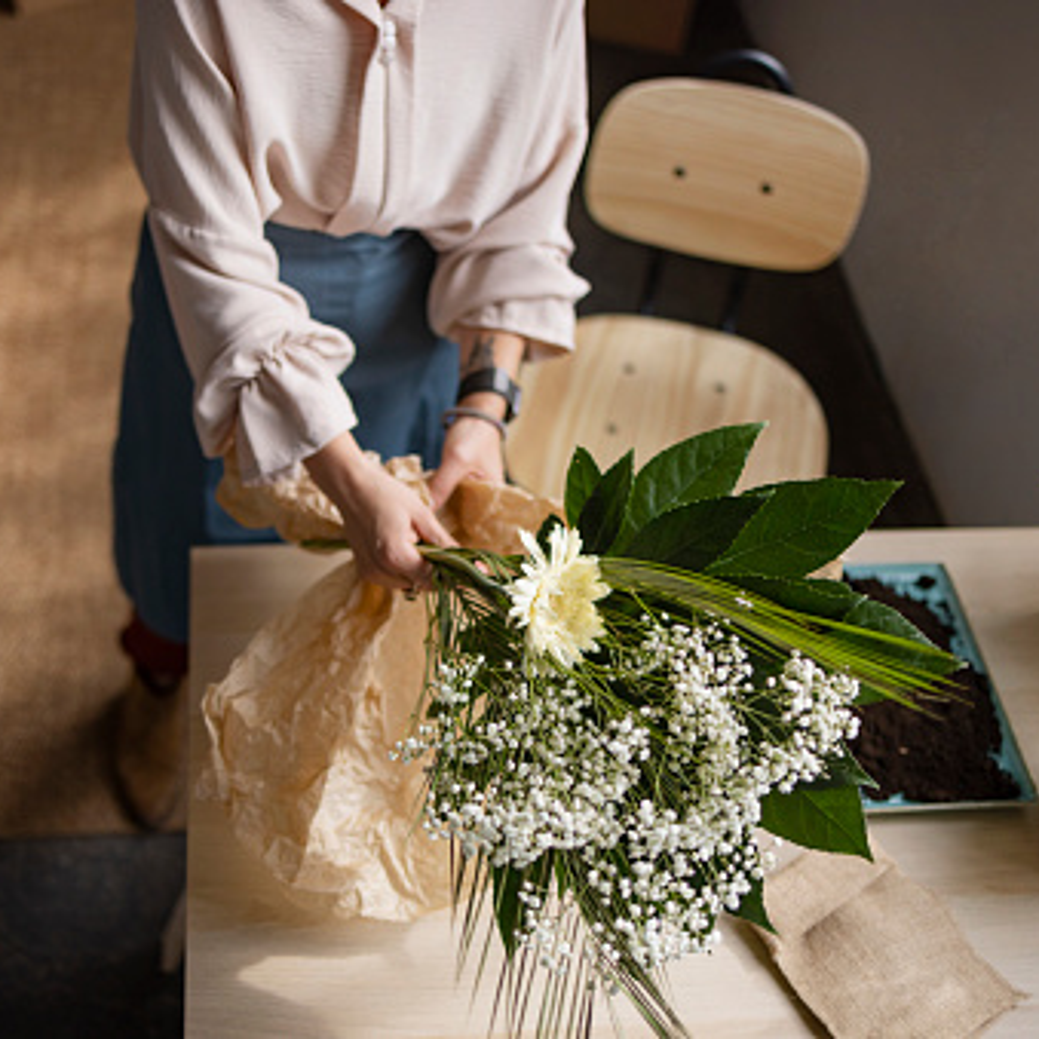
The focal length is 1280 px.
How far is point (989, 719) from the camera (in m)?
1.335
